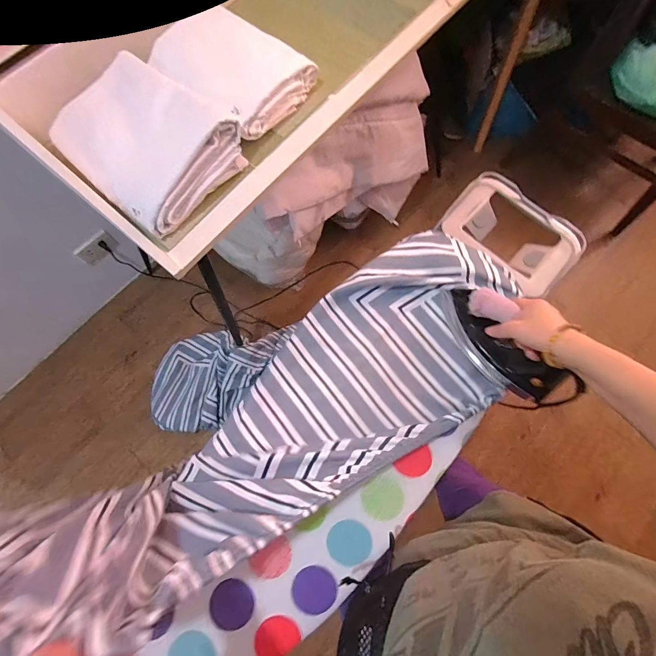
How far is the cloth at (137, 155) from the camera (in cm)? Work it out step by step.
Opposite edges: (92, 83), (207, 195)
Physical size ≈ 27.8 cm
Apparent size = √((207 − 92)² + (195 − 83)²) = 161 px
Focal length ≈ 340 px
Depth = focal length × physical size / apparent size = 340 × 27.8 / 161 = 58.7 cm
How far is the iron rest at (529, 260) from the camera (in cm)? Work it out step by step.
Opposite edges: (461, 193), (566, 273)
Physical size ≈ 26.6 cm
Apparent size = √((566 − 461)² + (273 − 193)²) = 132 px
Depth = focal length × physical size / apparent size = 340 × 26.6 / 132 = 68.5 cm
